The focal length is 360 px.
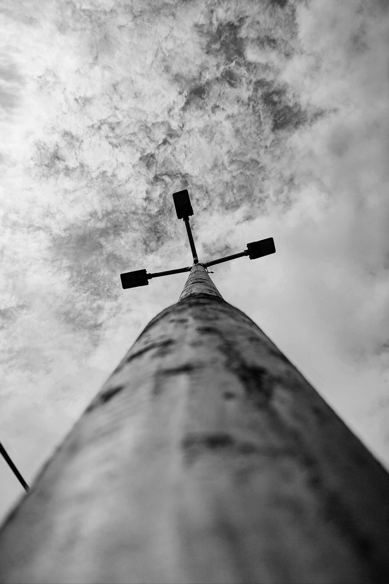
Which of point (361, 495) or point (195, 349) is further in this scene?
point (195, 349)

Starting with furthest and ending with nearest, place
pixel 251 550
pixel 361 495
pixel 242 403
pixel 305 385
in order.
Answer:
pixel 305 385, pixel 242 403, pixel 361 495, pixel 251 550

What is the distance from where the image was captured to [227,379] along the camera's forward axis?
83 centimetres

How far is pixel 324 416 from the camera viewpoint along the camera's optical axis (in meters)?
0.77

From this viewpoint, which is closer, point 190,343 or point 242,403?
point 242,403

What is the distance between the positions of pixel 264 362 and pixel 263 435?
288mm

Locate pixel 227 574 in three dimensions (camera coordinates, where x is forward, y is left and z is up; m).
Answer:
(0.46, -0.04, -0.36)

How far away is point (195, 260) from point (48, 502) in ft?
15.7

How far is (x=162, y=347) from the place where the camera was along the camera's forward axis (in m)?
1.01

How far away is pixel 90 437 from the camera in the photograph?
0.71 meters

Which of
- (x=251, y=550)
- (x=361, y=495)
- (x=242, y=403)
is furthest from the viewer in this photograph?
(x=242, y=403)

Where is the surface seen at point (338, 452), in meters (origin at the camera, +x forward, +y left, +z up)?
(0.67, -0.27, -0.30)

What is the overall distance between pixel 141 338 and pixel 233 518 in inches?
28.4

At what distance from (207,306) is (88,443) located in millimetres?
752

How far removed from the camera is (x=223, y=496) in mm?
544

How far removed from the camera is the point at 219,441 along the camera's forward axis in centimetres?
64

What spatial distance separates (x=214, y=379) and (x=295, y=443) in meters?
0.23

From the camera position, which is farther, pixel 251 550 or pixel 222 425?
pixel 222 425

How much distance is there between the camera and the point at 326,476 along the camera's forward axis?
60 centimetres

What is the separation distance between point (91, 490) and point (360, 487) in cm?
45

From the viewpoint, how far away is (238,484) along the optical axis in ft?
1.85

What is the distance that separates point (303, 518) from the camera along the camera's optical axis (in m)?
0.53

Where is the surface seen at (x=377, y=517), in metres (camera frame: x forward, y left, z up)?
(0.56, -0.29, -0.36)
